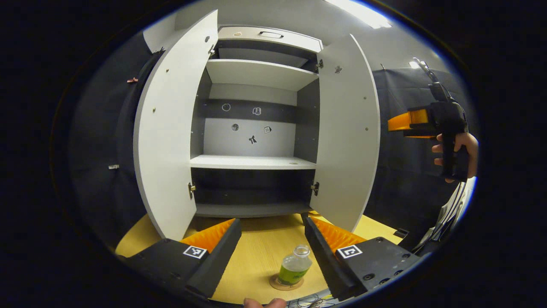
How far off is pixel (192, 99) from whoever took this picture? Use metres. It's about 0.337 metres away.
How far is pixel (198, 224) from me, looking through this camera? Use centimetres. Estimated at 46.9 centimetres.
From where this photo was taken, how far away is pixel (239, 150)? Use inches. I'd say 26.4 inches.
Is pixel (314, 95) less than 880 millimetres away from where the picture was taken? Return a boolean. True
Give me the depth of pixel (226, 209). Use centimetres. Roughly 44.8 centimetres.
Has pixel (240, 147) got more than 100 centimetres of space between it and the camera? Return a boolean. False
